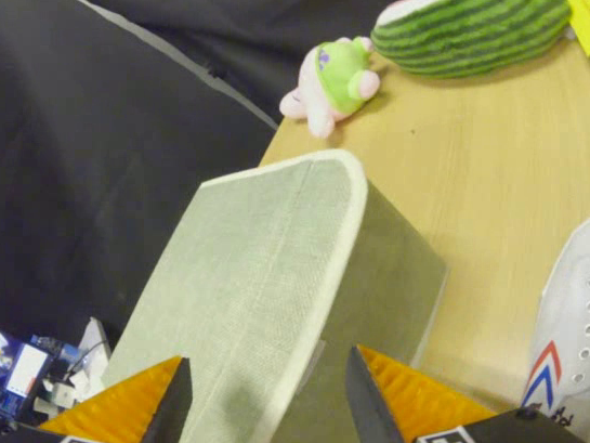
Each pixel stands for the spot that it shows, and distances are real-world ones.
Q1. Length of the straight line joining the spot at (524, 244) and the spot at (97, 292)?
A1. 1054 mm

Q2. Length of the straight line joining the spot at (508, 310) and the spot at (60, 50)?
A2. 1117 mm

Q3. Length of the straight line joining the spot at (376, 377) and the spot at (84, 116)?
A3. 970 mm

Q4. Estimate the distance between the camera and the spot at (376, 377).
A4. 117 mm

Q5. Which one is more distant from the lens: the spot at (60, 50) or the spot at (524, 244)?
A5. The spot at (60, 50)

Q6. which is nearer, the spot at (508, 310) or the spot at (433, 431)
A6. The spot at (433, 431)

Q7. Which one is less deep in the scene, the spot at (84, 116) or the spot at (97, 292)?
A7. The spot at (84, 116)

